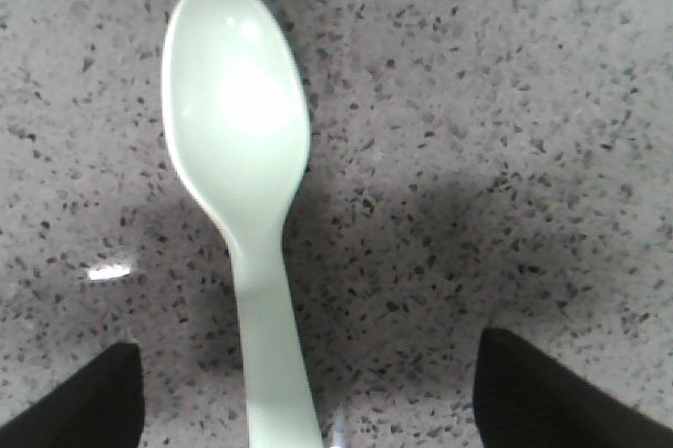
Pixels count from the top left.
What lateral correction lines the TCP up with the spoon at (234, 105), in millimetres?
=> left by 17
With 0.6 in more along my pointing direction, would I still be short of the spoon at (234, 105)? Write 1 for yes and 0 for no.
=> 1
